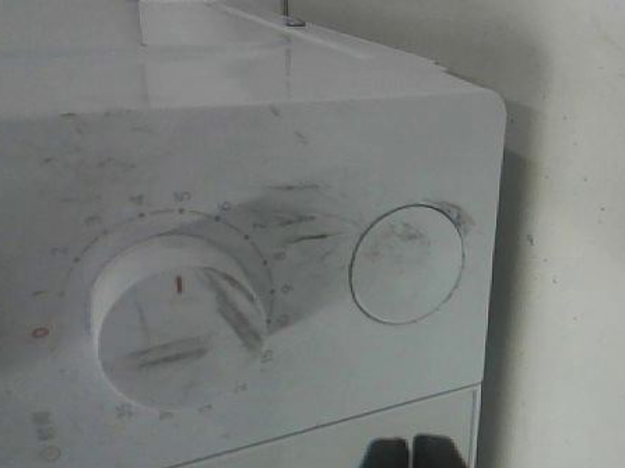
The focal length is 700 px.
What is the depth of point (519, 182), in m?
0.216
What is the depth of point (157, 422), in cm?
17.7
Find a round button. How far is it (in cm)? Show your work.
Pixel: (407, 266)
Endpoints: (362, 310), (451, 221)
Span in pixels = sqrt((451 - 362)^2 + (310 - 221)^2) = 126 px
Actual span: about 3.5 cm
Depth = focal length * actual span / span in pixels = 700 * 3.5 / 126 = 19.4 cm
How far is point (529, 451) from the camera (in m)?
0.237
